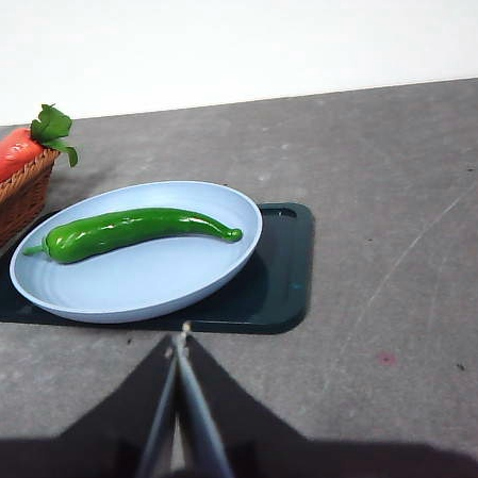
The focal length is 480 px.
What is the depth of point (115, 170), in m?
0.580
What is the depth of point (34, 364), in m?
0.319
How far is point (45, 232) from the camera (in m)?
0.413
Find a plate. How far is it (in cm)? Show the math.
Location: (149, 279)
Edges: (13, 284), (261, 222)
Apparent size = sqrt((261 - 13)**2 + (284 - 222)**2) = 256 px
True size ~ 18.8 cm
Depth = focal length * true size / apparent size = 480 * 18.8 / 256 = 35.2 cm
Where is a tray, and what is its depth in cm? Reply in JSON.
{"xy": [265, 300], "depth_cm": 32.4}
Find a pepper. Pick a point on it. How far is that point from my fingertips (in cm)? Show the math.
Where the fingertips would meet: pixel (181, 369), depth ~ 12.3 cm
Pepper: pixel (78, 240), depth ~ 39.0 cm
Ahead = object depth - fingertip depth = 39.0 - 12.3 = 26.7 cm
Right of the fingertips ~ -8.2 cm
Down from the fingertips ~ -4.1 cm
Distance = sqrt(ahead**2 + right**2 + down**2) = sqrt(26.7**2 + (-8.2)**2 + (-4.1)**2) = 28.2 cm
